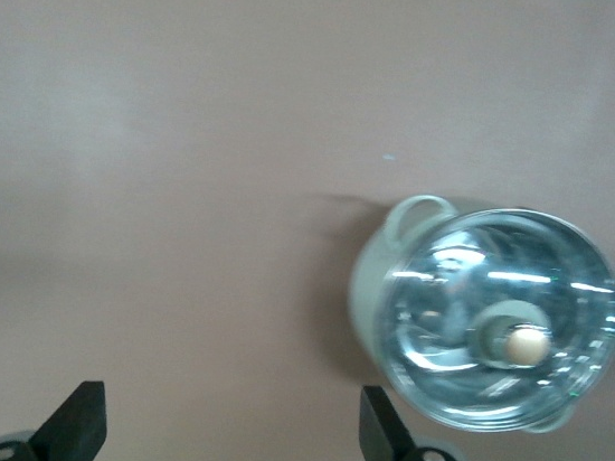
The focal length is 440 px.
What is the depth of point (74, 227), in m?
0.564
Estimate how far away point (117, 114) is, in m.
0.541
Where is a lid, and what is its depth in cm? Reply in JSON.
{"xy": [497, 312], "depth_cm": 41.6}
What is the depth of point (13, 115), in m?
0.543
